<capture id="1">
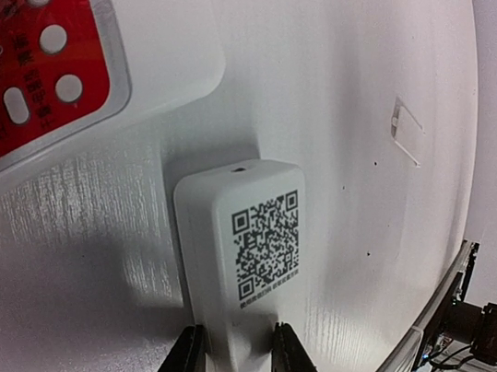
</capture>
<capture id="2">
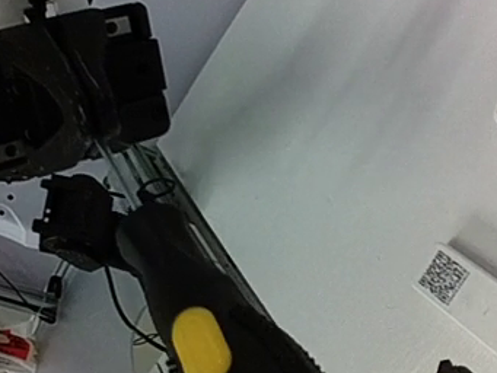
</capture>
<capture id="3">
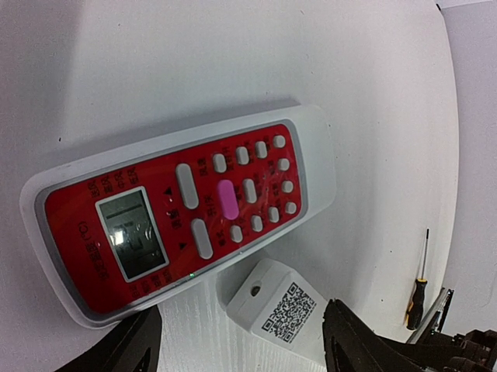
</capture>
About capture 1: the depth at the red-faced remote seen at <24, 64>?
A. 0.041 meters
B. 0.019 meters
A
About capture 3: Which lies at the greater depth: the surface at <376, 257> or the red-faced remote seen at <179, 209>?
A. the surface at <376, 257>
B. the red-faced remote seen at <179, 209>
A
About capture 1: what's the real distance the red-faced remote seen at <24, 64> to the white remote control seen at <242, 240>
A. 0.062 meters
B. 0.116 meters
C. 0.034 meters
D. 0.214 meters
A
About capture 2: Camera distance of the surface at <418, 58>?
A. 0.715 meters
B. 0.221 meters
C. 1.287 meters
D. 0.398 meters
D
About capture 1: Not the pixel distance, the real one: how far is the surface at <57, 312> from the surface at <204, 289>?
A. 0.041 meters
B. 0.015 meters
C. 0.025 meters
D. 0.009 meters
A
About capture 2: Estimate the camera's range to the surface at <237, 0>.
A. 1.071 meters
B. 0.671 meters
B
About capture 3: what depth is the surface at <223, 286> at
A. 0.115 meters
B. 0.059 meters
A
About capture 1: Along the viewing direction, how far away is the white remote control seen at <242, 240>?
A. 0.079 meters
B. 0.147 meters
A
